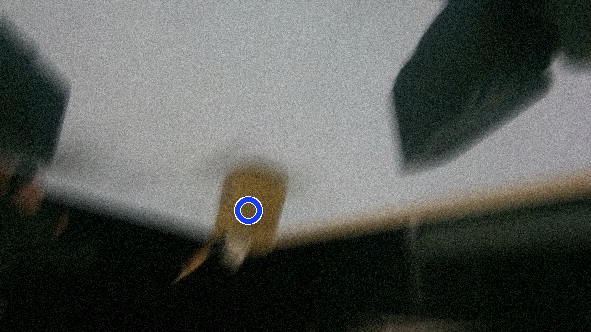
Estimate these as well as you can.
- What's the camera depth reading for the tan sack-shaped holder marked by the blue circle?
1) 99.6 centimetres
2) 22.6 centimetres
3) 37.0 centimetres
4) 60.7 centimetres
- 3
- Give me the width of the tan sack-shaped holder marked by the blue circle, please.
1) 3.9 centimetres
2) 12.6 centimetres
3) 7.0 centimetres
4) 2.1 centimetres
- 3
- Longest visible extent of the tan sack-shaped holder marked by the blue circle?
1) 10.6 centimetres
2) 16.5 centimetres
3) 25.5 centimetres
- 1
